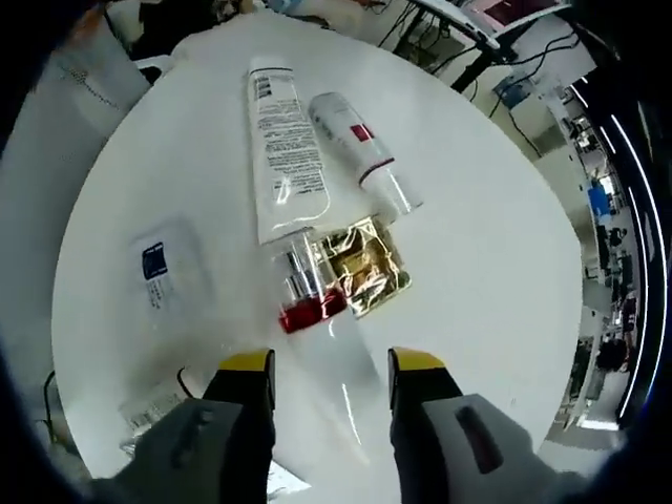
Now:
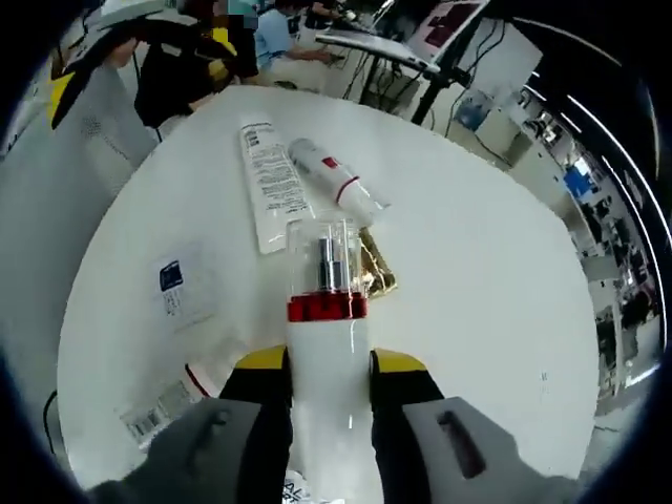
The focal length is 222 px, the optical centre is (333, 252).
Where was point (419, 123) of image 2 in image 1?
[460, 91]
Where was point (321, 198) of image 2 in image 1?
[342, 177]
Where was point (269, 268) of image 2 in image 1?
[267, 261]
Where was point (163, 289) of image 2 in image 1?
[146, 277]
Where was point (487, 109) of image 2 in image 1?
[527, 92]
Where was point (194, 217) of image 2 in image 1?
[183, 187]
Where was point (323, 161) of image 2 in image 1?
[352, 128]
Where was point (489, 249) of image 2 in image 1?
[506, 260]
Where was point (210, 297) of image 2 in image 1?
[199, 292]
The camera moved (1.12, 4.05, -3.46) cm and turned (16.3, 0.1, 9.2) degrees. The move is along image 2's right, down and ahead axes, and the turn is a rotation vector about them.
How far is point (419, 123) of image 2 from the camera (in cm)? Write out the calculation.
In image 1: (460, 91)
Lens distortion: too large to triangulate
Estimated depth ≈ 56.7 cm
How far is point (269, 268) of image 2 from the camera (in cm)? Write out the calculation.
In image 1: (267, 261)
Lens distortion: small
Corrected for the turn = (267, 261) rotated by (-16.3, -0.1, -9.2) degrees = (270, 338)
Parallax in y = 338 − 268 = 70 px
Pixels from centre = 338 − 252 = 86 px
Depth = (focal length × move down − pixels from centre × move ahead) / parallax = (222 × 4.05 − 86 × (-3.46)) / 70 = (899.1 − (-297.56)) / 70 = 1196.66 / 70 = 17.1 cm
